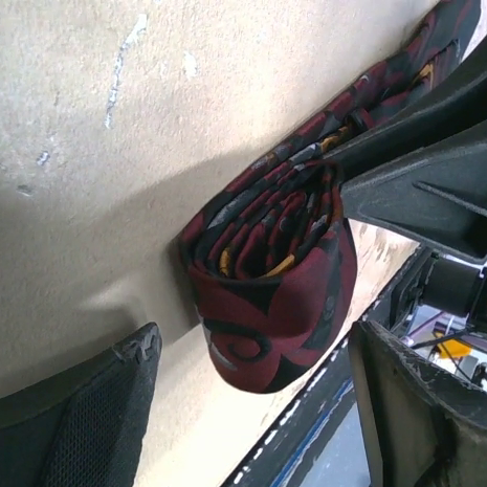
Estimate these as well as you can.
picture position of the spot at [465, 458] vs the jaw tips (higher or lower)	lower
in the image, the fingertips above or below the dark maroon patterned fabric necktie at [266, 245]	below
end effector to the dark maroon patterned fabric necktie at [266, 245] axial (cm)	3.1
